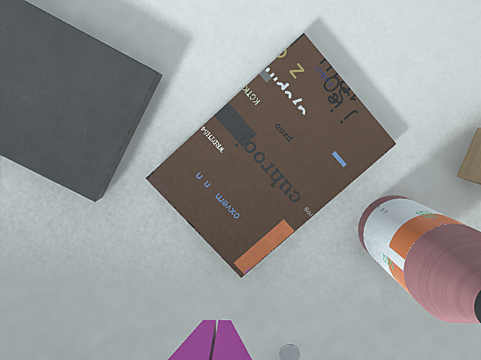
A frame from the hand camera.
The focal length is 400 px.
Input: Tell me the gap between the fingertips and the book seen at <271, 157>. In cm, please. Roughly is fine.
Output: 22cm
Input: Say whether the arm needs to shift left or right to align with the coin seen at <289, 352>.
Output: right
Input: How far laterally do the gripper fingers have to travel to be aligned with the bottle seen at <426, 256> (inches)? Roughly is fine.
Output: right 5in
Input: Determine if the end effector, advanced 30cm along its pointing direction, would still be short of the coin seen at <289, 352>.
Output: no
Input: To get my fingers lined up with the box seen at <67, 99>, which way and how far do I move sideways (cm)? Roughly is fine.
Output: left 13cm
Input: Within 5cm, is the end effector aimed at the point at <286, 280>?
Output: no
